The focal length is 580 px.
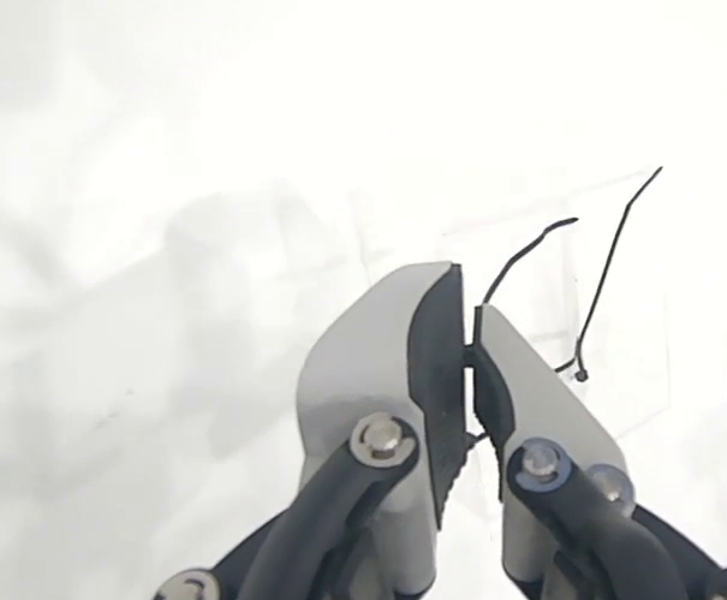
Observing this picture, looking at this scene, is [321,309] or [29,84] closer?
[29,84]

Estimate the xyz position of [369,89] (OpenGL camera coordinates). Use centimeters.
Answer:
(0.2, 6.4, -17.6)

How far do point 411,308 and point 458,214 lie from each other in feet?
0.31

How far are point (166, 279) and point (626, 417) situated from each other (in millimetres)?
213

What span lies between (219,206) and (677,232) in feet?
0.68

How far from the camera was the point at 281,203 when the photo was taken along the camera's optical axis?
0.561 feet

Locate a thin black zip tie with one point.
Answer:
(526, 249)

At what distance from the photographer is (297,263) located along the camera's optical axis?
176 millimetres

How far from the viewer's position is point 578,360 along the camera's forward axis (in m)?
0.23

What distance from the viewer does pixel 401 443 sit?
3.61 inches

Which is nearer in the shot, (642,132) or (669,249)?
(642,132)

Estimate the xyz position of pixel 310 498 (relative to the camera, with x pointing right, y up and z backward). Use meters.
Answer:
(-0.007, -0.029, -0.084)

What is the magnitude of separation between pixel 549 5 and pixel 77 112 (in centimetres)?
15.7

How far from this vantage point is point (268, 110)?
0.540ft

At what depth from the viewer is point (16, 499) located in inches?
6.03

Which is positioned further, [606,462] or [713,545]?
[713,545]

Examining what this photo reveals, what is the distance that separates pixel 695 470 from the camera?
0.30 meters

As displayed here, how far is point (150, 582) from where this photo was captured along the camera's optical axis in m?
0.17
